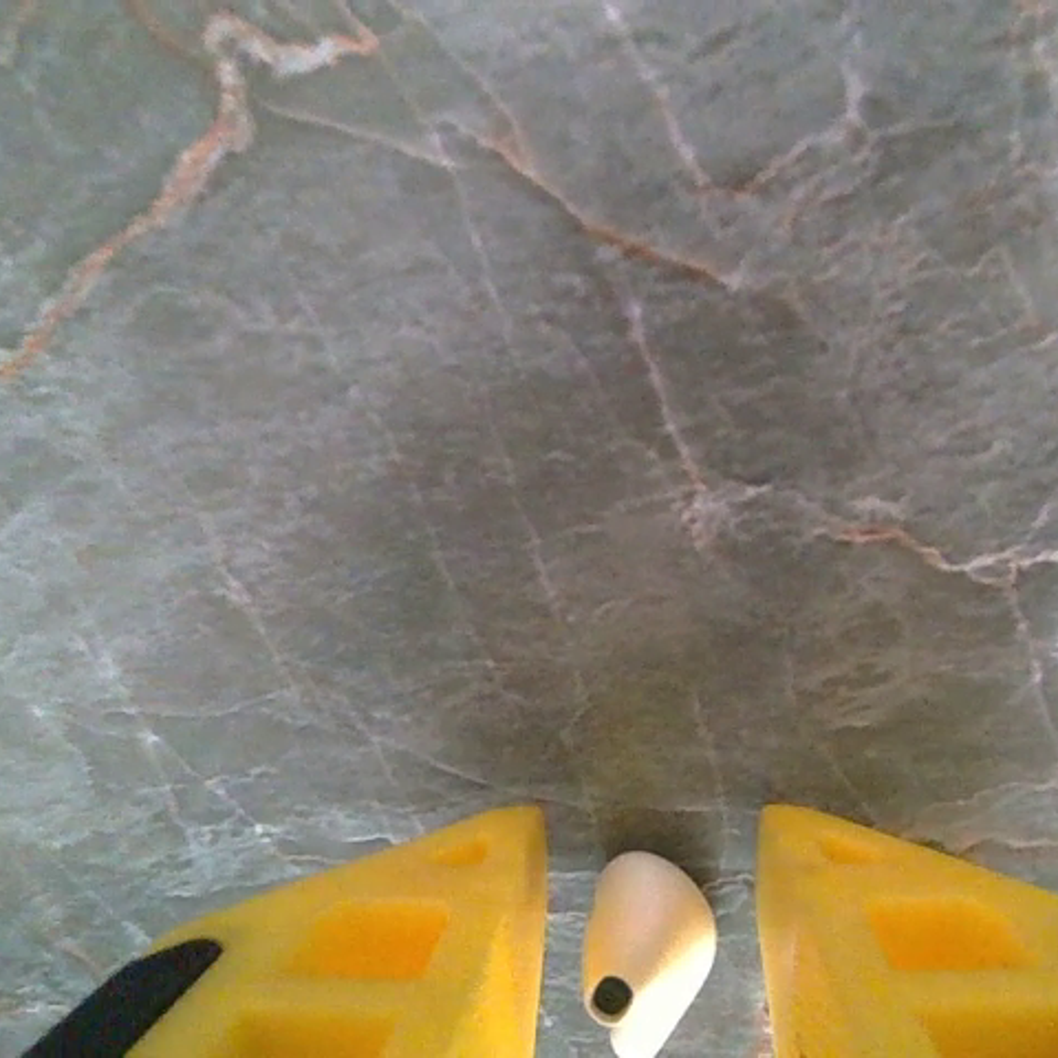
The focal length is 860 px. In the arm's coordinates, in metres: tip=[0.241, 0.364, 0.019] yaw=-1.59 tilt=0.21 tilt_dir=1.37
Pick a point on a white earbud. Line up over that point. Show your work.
White earbud: pixel (646, 937)
Spot straight below the gripper: (653, 845)
Offset right in the image ≈ 0.001 m
Offset up in the image ≈ -0.004 m
Image right, in the arm's axes = (cos(yaw), sin(yaw)) = (cos(-1.59), sin(-1.59)) = (-0.019, -1.000)
Image up, in the arm's axes = (-sin(yaw), cos(yaw)) = (1.000, -0.019)
Move = offset right · image right + offset up · image up = 0.001 · (-0.019, -1.000) + (-0.004) · (1.000, -0.019) = (-0.004, -0.001) m
Target = tip + move = (0.241, 0.364) + (-0.004, -0.001) = (0.237, 0.363) m
Length of the move = √((-0.004)² + (-0.001)²) = 0.004 m
Lined up before moving (within 0.02 m)? 0.004 < 0.02, so yes
